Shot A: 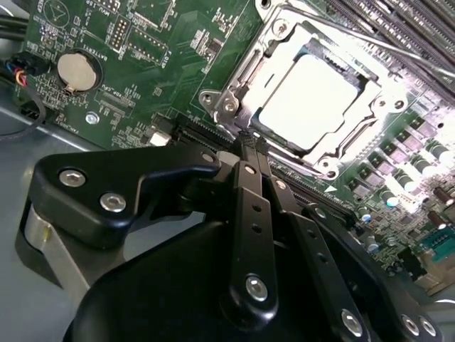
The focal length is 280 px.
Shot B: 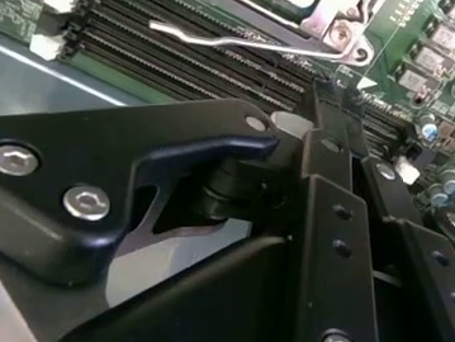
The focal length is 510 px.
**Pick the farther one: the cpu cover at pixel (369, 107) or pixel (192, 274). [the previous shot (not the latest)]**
cpu cover at pixel (369, 107)

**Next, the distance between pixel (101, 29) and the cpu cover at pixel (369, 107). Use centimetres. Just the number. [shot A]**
14.9

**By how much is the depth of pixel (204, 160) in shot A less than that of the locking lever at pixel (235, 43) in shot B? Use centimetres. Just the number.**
8.3

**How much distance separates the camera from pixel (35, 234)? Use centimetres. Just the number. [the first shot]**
7.4

